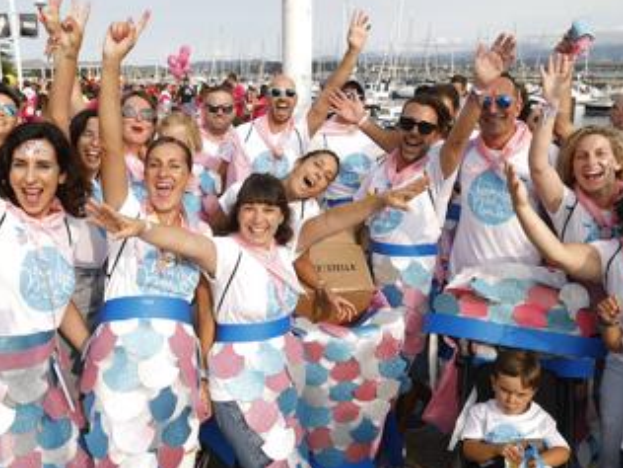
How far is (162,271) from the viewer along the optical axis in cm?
248

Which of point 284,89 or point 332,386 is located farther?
point 284,89

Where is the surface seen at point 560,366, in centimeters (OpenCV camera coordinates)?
(118, 65, 318)

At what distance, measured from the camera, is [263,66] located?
71241 mm

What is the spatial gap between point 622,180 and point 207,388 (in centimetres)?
241

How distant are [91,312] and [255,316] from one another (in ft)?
3.57

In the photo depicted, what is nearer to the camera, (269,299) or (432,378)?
(269,299)

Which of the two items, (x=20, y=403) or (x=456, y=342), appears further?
(x=456, y=342)

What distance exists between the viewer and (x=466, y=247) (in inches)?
151

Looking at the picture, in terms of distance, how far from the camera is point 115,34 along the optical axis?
2.79 meters

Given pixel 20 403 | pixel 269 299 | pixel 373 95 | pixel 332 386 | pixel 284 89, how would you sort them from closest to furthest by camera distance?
pixel 20 403 → pixel 269 299 → pixel 332 386 → pixel 284 89 → pixel 373 95

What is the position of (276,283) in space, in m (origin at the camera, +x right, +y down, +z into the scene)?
(-0.17, 0.22, 2.70)

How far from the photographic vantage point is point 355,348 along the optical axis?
3.27 m

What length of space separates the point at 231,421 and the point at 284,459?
0.91 ft

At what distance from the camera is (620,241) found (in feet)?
10.1

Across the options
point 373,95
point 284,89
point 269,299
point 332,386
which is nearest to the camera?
point 269,299

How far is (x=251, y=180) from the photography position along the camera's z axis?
9.10ft

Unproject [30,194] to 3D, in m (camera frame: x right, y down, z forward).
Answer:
(-1.16, -0.16, 2.33)

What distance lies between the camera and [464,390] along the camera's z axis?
11.0 ft

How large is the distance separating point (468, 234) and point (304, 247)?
3.88 ft

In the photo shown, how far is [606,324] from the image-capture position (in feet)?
9.70

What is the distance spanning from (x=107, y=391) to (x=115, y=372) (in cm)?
9

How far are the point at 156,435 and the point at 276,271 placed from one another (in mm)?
877
